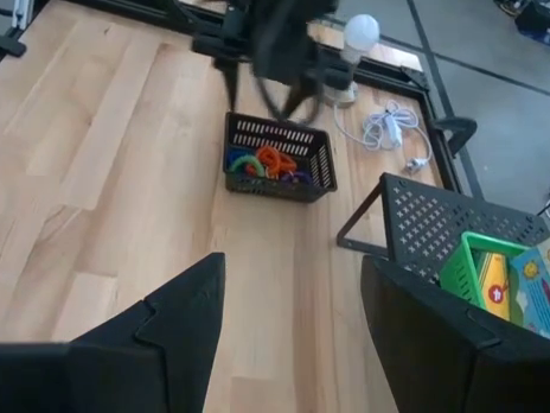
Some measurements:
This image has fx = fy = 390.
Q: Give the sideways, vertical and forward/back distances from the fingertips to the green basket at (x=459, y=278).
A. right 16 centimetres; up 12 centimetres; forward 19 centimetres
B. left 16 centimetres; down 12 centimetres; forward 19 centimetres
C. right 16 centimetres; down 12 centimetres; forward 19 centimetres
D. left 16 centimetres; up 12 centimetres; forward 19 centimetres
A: C
